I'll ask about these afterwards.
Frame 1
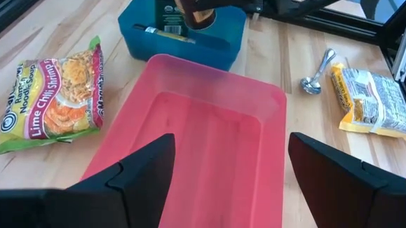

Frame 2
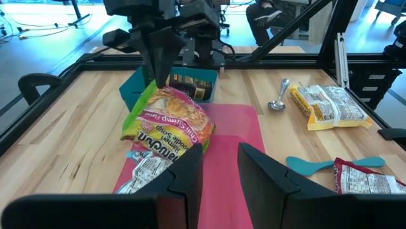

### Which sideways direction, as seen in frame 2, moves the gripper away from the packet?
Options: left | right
left

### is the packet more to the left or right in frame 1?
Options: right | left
left

